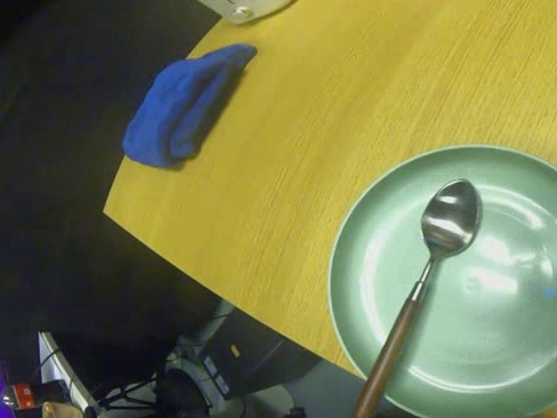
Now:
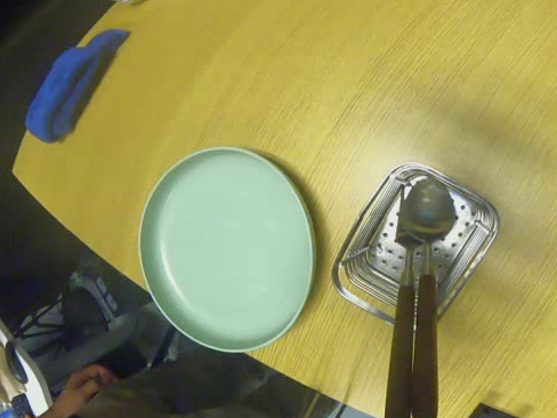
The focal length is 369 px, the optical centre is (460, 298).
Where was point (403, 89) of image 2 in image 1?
out of view
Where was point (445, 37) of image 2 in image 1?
out of view
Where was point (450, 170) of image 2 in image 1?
out of view
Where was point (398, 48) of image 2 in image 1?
out of view
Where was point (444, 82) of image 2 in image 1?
out of view
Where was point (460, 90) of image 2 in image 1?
out of view
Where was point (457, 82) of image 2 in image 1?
out of view
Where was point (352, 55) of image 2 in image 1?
out of view
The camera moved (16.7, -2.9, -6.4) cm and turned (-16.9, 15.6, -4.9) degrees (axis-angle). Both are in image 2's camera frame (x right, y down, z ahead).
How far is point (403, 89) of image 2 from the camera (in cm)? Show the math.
Same point in image 1: out of view, so can't triangulate
Depth: about 26.7 cm
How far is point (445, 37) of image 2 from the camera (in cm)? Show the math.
Same point in image 1: out of view, so can't triangulate
Depth: about 24.7 cm
